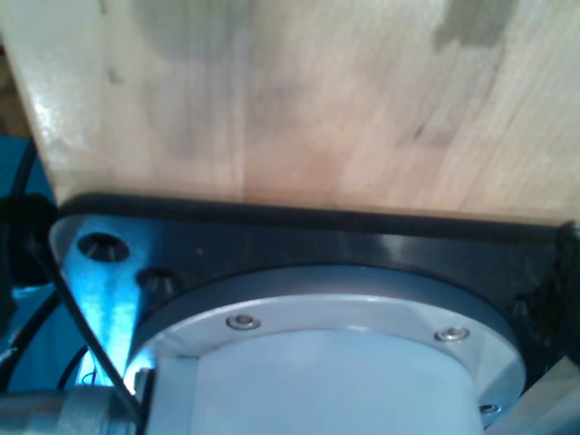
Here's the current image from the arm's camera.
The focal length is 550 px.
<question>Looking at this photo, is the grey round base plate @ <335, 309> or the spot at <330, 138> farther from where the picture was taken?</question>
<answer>grey round base plate @ <335, 309></answer>
